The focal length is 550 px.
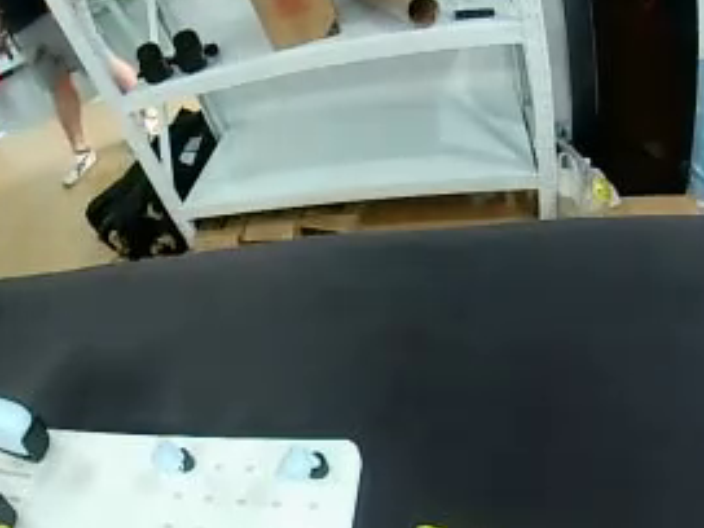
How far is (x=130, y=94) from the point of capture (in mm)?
1406

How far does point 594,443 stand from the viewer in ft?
0.850

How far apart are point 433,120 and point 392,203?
0.313 meters

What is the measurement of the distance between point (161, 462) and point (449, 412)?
17.0 cm

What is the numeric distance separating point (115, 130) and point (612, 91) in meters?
2.543

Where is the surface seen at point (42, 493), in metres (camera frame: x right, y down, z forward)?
(-0.197, 0.147, 0.291)

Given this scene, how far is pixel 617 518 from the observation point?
0.226 metres

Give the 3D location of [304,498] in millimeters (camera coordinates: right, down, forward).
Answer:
(-22, 120, 264)

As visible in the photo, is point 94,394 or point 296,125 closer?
point 94,394

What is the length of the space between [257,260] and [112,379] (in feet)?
0.474

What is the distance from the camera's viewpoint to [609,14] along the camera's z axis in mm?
1180

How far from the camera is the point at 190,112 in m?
2.075

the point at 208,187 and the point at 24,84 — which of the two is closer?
the point at 208,187

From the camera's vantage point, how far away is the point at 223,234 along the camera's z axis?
1726 millimetres

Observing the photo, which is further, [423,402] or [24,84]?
[24,84]

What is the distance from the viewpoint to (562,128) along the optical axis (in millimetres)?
1659

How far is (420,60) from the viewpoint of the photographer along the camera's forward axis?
1754mm

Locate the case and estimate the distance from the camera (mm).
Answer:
(3,425), 285 mm
